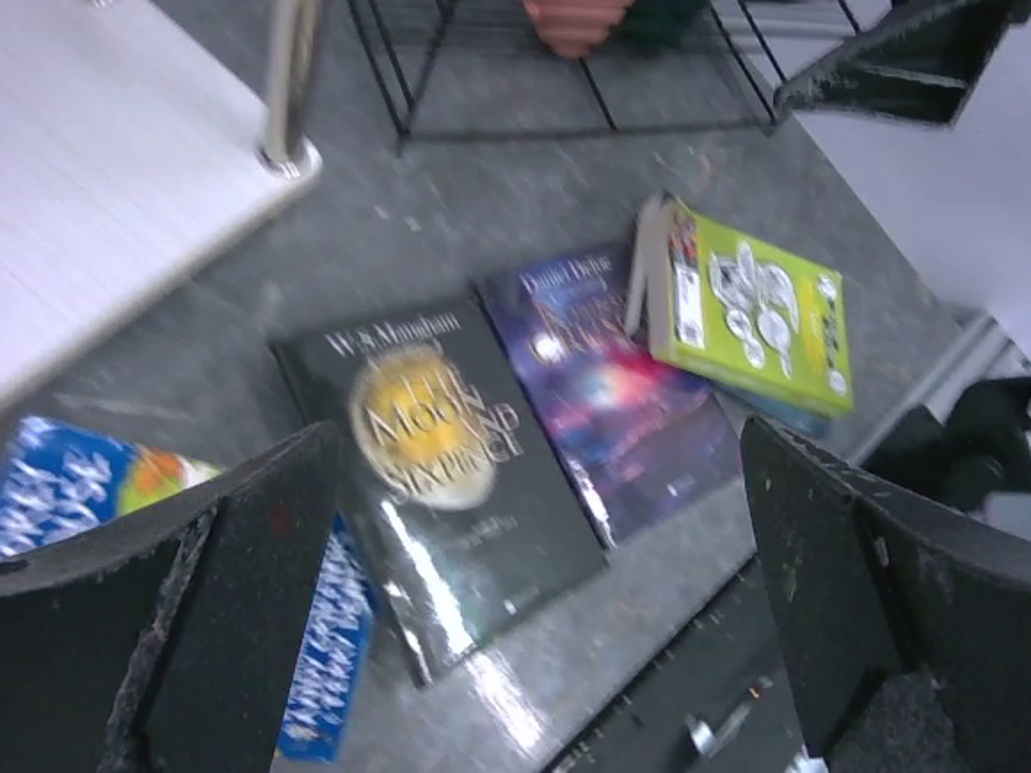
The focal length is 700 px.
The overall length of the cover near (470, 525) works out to 20.6 cm.
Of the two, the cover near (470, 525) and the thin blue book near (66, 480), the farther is the cover.
